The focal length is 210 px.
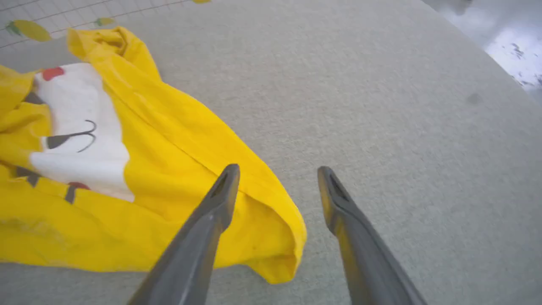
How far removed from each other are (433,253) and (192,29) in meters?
0.36

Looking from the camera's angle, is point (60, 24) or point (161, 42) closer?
point (161, 42)

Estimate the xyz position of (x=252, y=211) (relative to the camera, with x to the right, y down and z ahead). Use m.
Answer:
(-0.013, 0.044, 0.154)

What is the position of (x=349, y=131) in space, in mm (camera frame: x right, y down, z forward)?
(73, -19, 194)

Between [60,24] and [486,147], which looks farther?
[60,24]

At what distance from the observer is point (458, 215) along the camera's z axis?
159mm

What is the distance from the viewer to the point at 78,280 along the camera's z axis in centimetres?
14.3

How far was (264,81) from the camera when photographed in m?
0.22

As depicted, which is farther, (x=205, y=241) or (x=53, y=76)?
(x=53, y=76)

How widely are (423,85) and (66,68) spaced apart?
0.38 meters

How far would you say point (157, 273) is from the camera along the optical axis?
5.6 centimetres

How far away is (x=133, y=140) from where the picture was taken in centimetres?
17.8

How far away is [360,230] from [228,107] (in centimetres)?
16.8

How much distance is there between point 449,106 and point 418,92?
3.2 centimetres

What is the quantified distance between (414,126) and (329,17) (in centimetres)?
19.9

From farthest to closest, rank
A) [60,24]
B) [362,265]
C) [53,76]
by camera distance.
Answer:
[60,24] > [53,76] > [362,265]

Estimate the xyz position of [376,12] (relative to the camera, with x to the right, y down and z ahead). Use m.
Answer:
(0.155, -0.205, 0.300)

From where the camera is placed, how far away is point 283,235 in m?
0.14

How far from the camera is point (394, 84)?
0.728 feet

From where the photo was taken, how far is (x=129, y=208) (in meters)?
0.15

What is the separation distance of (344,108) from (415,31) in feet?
0.60

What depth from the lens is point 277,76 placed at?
0.743 feet

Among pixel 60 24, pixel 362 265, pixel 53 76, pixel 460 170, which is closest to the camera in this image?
pixel 362 265
